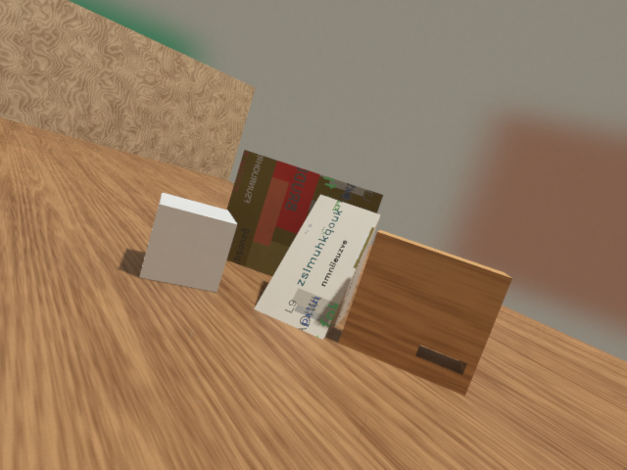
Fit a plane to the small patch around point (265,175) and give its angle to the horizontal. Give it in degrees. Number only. 90
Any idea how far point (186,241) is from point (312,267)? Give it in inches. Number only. 3.4
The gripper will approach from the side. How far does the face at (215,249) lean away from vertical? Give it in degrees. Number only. 0
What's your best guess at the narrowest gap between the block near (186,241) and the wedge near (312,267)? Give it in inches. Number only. 1.1
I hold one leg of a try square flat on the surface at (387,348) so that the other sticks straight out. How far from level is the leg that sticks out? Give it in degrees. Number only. 0
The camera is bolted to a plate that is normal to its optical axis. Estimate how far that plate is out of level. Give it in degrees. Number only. 82
